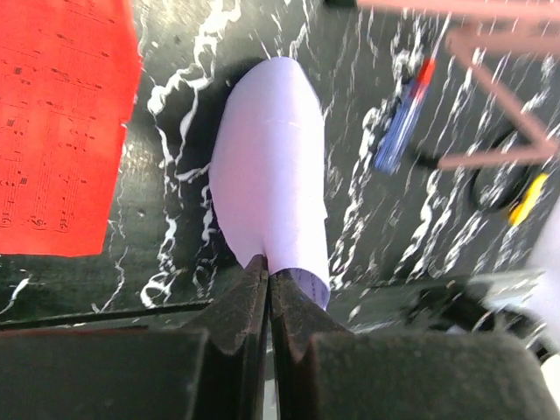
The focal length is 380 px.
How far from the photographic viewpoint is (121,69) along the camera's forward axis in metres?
0.253

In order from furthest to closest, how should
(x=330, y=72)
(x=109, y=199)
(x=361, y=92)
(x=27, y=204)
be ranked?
(x=361, y=92)
(x=330, y=72)
(x=109, y=199)
(x=27, y=204)

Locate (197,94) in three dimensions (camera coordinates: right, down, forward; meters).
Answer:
(-0.064, -0.089, 0.291)

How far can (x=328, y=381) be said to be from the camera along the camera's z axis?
0.031 m

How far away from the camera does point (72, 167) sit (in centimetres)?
26.2

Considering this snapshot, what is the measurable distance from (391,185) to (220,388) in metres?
0.430

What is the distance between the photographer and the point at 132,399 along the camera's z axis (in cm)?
3.0

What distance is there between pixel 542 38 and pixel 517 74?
213 millimetres

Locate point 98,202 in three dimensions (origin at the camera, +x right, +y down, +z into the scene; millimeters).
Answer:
(-136, -5, 280)

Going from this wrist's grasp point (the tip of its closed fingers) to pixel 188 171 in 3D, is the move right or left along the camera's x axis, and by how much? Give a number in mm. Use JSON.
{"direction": "left", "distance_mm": 71}

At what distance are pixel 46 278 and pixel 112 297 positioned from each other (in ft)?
0.180

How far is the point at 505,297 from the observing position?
75.6 cm

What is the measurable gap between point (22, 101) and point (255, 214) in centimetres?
19.1

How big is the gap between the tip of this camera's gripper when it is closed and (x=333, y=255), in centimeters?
30.7

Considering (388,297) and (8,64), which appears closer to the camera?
(8,64)

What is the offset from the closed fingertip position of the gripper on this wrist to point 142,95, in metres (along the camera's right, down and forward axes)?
(-0.095, -0.102, 0.122)

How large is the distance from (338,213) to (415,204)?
0.129 metres

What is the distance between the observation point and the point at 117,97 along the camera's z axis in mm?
259

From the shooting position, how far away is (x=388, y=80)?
1.261 feet

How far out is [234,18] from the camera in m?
0.283

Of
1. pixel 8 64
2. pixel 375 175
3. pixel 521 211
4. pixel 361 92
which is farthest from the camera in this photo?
pixel 521 211

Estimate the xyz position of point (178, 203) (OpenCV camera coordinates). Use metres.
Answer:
(-0.086, -0.005, 0.318)

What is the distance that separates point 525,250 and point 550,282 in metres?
0.115

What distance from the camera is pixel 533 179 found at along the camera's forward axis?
609 millimetres

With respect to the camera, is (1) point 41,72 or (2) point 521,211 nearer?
(1) point 41,72

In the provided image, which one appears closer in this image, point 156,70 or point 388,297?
point 156,70

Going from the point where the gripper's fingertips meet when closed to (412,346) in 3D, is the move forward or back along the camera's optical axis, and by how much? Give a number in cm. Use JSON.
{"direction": "back", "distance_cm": 11.6}
